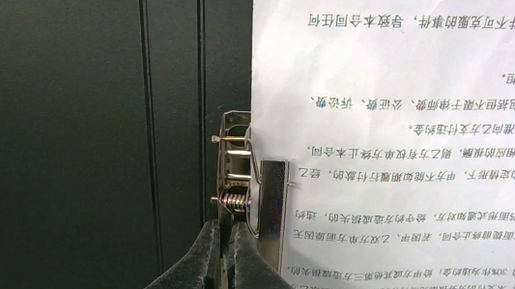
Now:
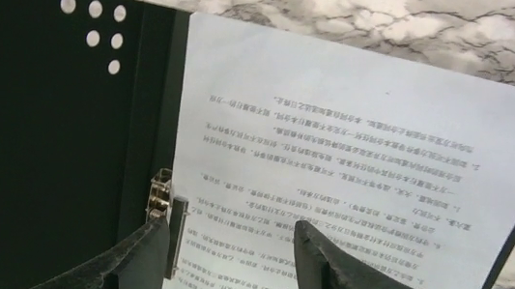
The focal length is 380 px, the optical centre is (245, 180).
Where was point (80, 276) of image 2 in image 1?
on the gripper
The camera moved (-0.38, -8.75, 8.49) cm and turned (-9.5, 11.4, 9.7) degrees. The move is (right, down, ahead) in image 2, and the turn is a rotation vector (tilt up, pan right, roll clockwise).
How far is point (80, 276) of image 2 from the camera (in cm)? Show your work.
Match in image 1: it moves with the camera, so can't triangulate
Estimated depth ≈ 9.1 cm
